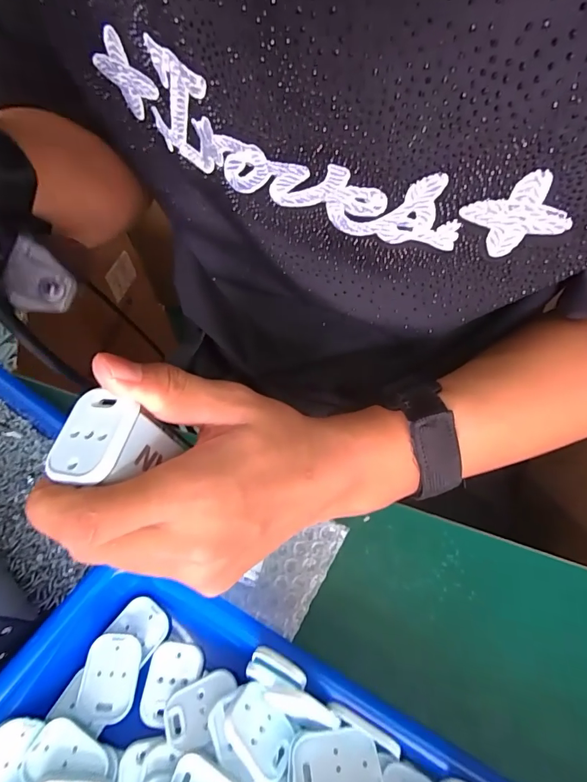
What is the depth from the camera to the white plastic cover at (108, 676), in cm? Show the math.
Edge pixels: (120, 633), (99, 730)
True size across the view: about 5.4 cm
Apparent size = sqrt((120 - 99)^2 + (730 - 633)^2) = 99 px
Focal length: about 440 px
Depth = focal length * true size / apparent size = 440 * 5.4 / 99 = 24.0 cm
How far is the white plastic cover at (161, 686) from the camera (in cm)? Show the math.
Edge pixels: (181, 643), (159, 729)
True size across the view: about 4.9 cm
Apparent size = sqrt((181 - 159)^2 + (729 - 643)^2) = 89 px
Depth = focal length * true size / apparent size = 440 * 4.9 / 89 = 24.2 cm
